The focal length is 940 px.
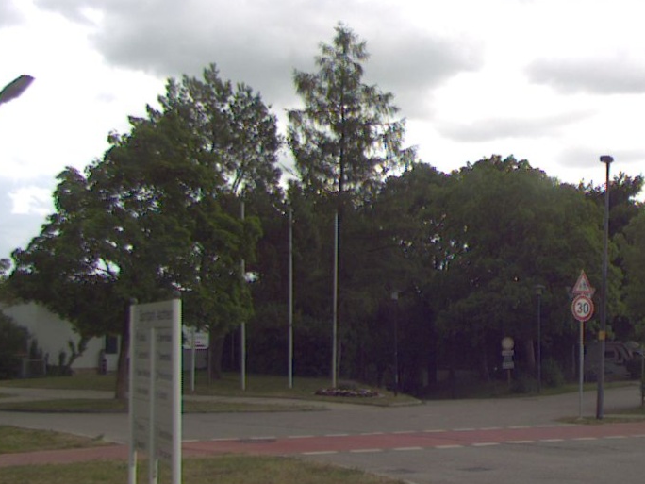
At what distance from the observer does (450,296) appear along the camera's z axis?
56858 mm

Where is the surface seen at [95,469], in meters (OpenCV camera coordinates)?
(-2.70, 2.64, 11.57)

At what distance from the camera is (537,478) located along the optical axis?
35.0 ft

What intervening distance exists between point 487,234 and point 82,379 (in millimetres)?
20915

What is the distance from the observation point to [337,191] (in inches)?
1612

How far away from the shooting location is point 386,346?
205 ft

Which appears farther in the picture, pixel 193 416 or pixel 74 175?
pixel 74 175

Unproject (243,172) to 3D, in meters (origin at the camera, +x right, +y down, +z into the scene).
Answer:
(-3.11, -2.68, 39.82)

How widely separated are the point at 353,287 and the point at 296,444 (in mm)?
24753

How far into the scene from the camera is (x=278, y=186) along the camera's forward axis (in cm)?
4069

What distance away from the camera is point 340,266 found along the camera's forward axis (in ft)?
140

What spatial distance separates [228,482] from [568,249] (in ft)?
125

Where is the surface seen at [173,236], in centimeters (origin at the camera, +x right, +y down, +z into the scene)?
(-414, -10, 2763)

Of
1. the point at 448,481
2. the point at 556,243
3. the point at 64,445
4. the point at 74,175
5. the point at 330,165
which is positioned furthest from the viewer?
the point at 556,243

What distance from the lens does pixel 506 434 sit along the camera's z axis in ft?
55.1

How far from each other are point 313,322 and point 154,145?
11847mm

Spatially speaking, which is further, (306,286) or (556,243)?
(556,243)

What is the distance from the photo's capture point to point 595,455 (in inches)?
519

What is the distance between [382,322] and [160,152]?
2573 centimetres

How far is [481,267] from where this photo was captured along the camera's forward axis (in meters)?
48.3

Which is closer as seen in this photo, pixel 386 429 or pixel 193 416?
pixel 386 429

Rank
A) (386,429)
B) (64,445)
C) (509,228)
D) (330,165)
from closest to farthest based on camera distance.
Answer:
(64,445) < (386,429) < (330,165) < (509,228)

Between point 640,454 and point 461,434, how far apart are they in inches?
176
